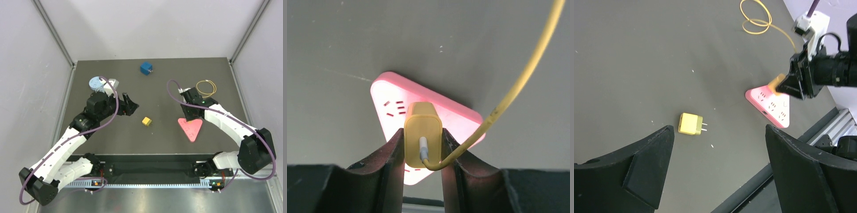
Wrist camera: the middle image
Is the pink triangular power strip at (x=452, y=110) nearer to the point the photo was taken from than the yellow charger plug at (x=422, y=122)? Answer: No.
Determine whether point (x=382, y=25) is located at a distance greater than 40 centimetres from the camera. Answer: No.
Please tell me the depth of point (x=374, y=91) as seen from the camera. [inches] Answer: Depth: 7.0 inches.
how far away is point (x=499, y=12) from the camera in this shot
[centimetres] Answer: It's about 19.0 centimetres away.
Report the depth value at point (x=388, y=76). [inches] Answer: That's 7.2 inches.
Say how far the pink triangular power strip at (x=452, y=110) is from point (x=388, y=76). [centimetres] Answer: 7.7 centimetres
